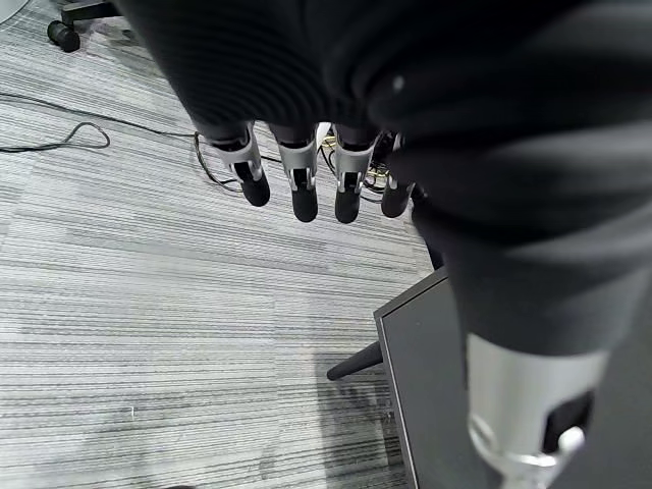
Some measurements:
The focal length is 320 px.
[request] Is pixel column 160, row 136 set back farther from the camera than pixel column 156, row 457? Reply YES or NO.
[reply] YES
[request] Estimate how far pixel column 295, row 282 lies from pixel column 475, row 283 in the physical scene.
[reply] 65.2cm
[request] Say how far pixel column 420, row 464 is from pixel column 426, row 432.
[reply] 3.8cm
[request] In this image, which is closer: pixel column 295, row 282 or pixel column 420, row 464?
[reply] Pixel column 420, row 464
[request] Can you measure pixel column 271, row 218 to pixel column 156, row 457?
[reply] 50.2cm
